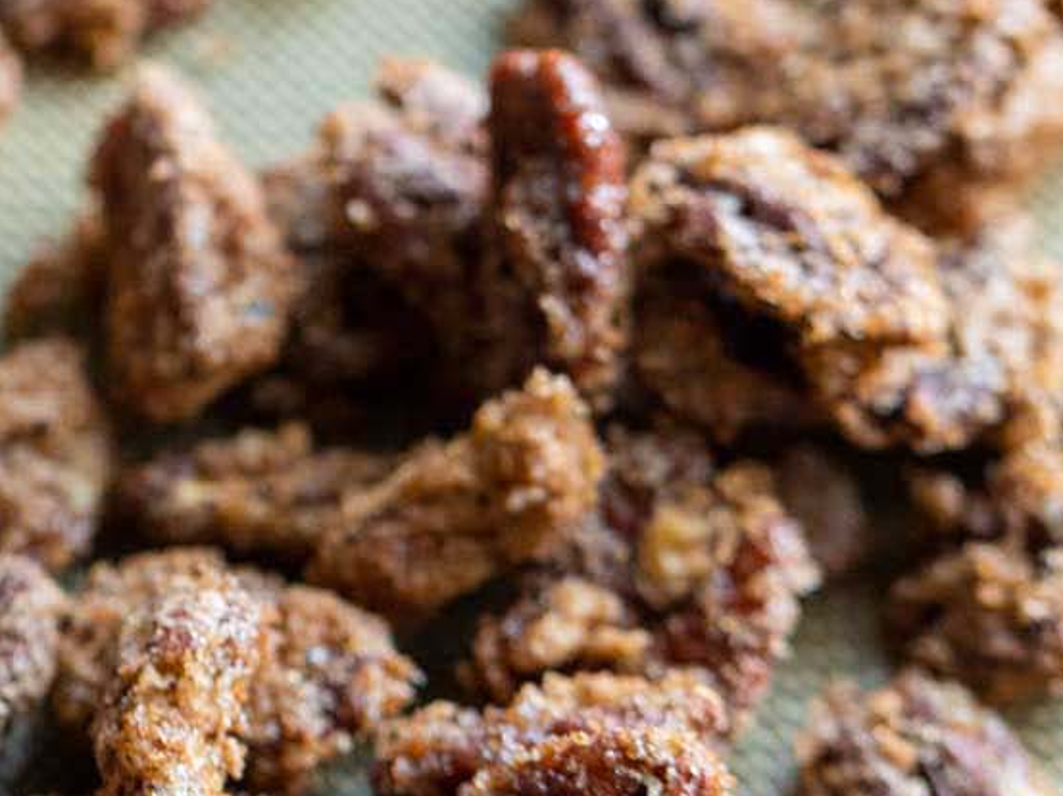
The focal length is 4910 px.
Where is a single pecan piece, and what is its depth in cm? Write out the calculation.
Location: (185, 256)
Opposite edges: (160, 72), (202, 408)
Size in pixels = sqrt((202 - 160)^2 + (408 - 72)^2) = 339 px
Physical size ≈ 2.4 cm
Distance = focal length * physical size / size in pixels = 4910 * 2.4 / 339 = 34.8 cm
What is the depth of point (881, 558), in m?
0.36
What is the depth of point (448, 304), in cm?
35.4
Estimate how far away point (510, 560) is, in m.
0.34
